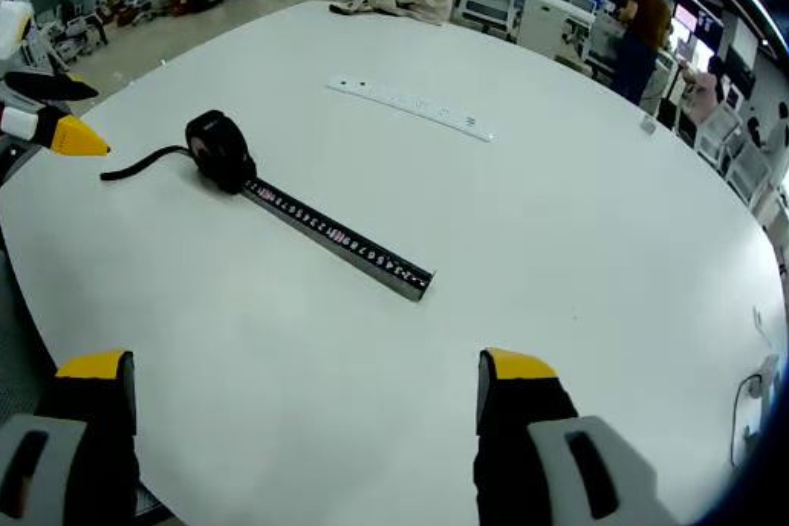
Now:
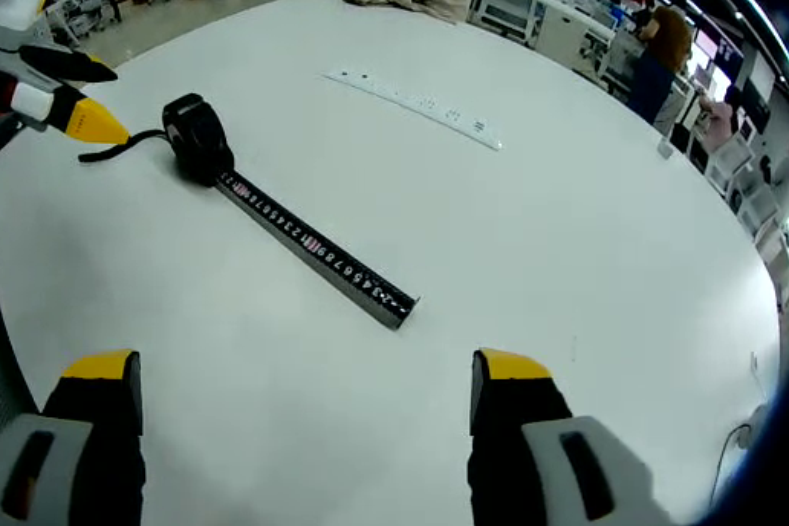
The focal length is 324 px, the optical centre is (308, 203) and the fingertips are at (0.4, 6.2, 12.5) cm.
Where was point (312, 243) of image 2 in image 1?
[337, 235]
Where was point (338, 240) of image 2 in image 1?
[358, 230]
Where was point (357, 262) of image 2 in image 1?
[378, 246]
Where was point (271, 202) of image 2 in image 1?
[295, 203]
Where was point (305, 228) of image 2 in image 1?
[329, 222]
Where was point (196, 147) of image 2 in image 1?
[222, 159]
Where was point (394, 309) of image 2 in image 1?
[415, 283]
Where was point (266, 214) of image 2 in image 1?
[293, 214]
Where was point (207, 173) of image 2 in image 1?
[231, 182]
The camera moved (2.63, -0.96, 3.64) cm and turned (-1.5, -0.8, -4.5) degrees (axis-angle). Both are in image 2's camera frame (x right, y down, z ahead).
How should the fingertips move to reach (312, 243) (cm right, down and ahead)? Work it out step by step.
In image 1: (337, 235)
Lens distortion: small
Corrected for the turn = (337, 235) rotated by (1.5, 0.8, 4.5) degrees = (339, 229)
Shift in x = 339 − 312 = 27 px
Pixels from centre = 339 − 308 = 31 px
Depth = (focal length × move right − pixels from centre × move ahead) / shift = (324 × 2.63 − 31 × 3.64) / 27 = (852.12 − 112.84) / 27 = 739.28 / 27 = 27.4 cm
Right of the camera = (x − centre x) × depth / focal length = (312 − 308) × 27.4 / 324 = 0.3 cm
Down from the camera = (y − centre y) × depth / focal length = (243 − 203) × 27.4 / 324 = 3.4 cm
Offset = (right, down, depth) − fingertips = (0.3, 3.4, 27.4) − (0.4, 6.2, 12.5) = (-0.1, -2.8, 14.9) cm
Is that point where the fingertips would close? no
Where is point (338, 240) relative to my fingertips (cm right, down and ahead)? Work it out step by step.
In image 1: (358, 230)
Lens distortion: small
Corrected for the turn = (358, 230) rotated by (1.5, 0.8, 4.5) degrees = (361, 226)
Shift in x = 361 − 338 = 23 px
Pixels from centre = 361 − 308 = 53 px
Depth = (focal length × move right − pixels from centre × move ahead) / shift = (324 × 2.63 − 53 × 3.64) / 23 = (852.12 − 192.92) / 23 = 659.2 / 23 = 28.7 cm
Right of the camera = (x − centre x) × depth / focal length = (338 − 308) × 28.7 / 324 = 2.7 cm
Down from the camera = (y − centre y) × depth / focal length = (240 − 203) × 28.7 / 324 = 3.3 cm
Offset = (right, down, depth) − fingertips = (2.7, 3.3, 28.7) − (0.4, 6.2, 12.5) = (2.3, -2.9, 16.2) cm
Is that point where the fingertips would close? no
